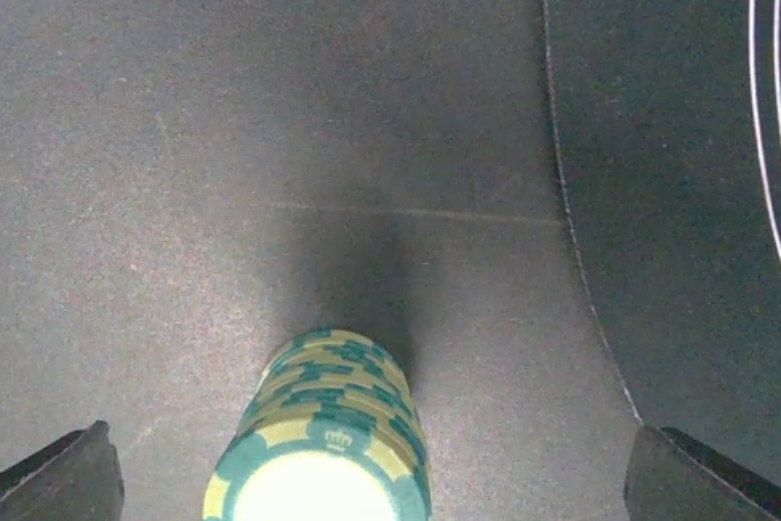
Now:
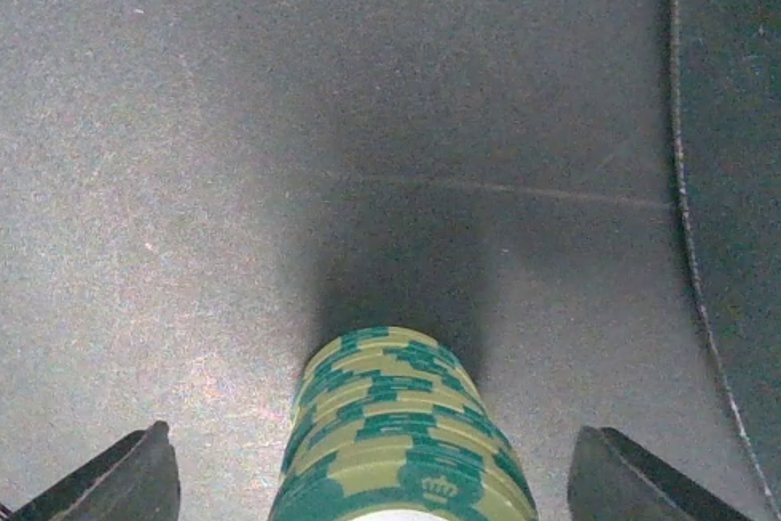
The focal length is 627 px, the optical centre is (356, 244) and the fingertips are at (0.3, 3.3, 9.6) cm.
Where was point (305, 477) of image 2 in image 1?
[240, 436]
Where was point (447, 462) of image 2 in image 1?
[345, 420]
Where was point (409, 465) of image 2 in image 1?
[315, 423]
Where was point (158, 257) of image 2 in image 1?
[142, 276]
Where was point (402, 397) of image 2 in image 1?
[324, 378]
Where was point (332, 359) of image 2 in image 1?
[284, 356]
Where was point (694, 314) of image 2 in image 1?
[587, 313]
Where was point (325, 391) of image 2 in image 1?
[271, 378]
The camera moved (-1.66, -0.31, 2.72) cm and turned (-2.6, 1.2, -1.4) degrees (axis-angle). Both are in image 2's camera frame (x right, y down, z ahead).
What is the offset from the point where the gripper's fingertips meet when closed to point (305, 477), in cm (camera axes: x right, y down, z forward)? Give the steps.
Match in image 1: (240, 436)
Lens distortion: small
Corrected for the turn = (240, 436) rotated by (2.6, -1.2, 1.4) degrees = (224, 403)
Parallax in x = 224 - 305 = -81 px
Pixels from centre = 224 - 356 = -132 px
Depth = (focal length * move right - pixels from centre * move ahead) / parallax = (627 * (-1.66) - (-132) * 2.72) / (-81) = (-1040.82 - (-359.04)) / (-81) = -681.78 / (-81) = 8.4 cm
Right of the camera = (x - centre x) * depth / focal length = (305 - 356) * 8.4 / 627 = -0.7 cm
Down from the camera = (y - centre y) * depth / focal length = (477 - 244) * 8.4 / 627 = 3.1 cm
From the fingertips = (right, down, depth) - fingertips = (-0.7, 3.1, 8.4) - (0.3, 3.3, 9.6) = (-1.0, -0.2, -1.2) cm
Is that point where the fingertips would close? yes
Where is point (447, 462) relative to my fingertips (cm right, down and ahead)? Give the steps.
Match in image 1: (345, 420)
Lens distortion: small
Corrected for the turn = (345, 420) rotated by (2.6, -1.2, 1.4) degrees = (328, 389)
Parallax in x = 328 - 447 = -119 px
Pixels from centre = 328 - 356 = -28 px
Depth = (focal length * move right - pixels from centre * move ahead) / parallax = (627 * (-1.66) - (-28) * 2.72) / (-119) = (-1040.82 - (-76.16)) / (-119) = -964.66 / (-119) = 8.1 cm
Right of the camera = (x - centre x) * depth / focal length = (447 - 356) * 8.1 / 627 = 1.2 cm
Down from the camera = (y - centre y) * depth / focal length = (462 - 244) * 8.1 / 627 = 2.8 cm
From the fingertips = (right, down, depth) - fingertips = (1.2, 2.8, 8.1) - (0.3, 3.3, 9.6) = (0.9, -0.5, -1.5) cm
Is that point where the fingertips would close? maybe
